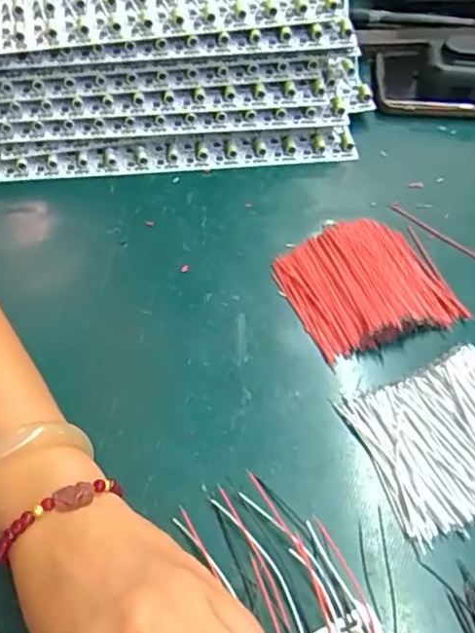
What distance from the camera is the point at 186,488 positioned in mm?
297

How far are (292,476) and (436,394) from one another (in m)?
0.092

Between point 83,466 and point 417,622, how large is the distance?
0.575 feet

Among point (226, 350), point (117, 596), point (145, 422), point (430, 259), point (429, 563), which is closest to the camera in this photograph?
point (117, 596)

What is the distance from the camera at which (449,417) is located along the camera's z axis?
31.7cm

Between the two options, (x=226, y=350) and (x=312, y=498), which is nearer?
(x=312, y=498)

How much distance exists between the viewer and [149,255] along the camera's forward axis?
0.396 m

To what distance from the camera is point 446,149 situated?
0.480 meters

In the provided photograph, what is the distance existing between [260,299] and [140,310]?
0.256 ft

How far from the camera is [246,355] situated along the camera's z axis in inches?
13.85

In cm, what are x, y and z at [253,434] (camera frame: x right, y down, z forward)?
(0.8, 6.8, 31.9)

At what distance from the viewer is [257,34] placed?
0.446 meters

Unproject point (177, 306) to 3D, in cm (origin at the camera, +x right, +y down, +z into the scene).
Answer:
(-4.0, -0.5, 37.2)

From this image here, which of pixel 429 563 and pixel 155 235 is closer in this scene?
pixel 429 563

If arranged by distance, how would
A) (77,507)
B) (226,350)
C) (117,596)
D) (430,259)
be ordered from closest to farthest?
(117,596), (77,507), (226,350), (430,259)

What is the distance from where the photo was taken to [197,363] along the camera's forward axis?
0.347 meters

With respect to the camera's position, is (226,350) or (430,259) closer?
(226,350)

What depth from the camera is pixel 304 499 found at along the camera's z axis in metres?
0.299

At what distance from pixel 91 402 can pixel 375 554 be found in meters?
0.174

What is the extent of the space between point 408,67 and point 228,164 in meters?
0.182

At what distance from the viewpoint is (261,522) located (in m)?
0.287

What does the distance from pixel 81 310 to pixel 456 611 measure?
10.55 inches

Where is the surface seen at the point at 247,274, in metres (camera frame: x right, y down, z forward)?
(0.005, -0.026, 0.396)
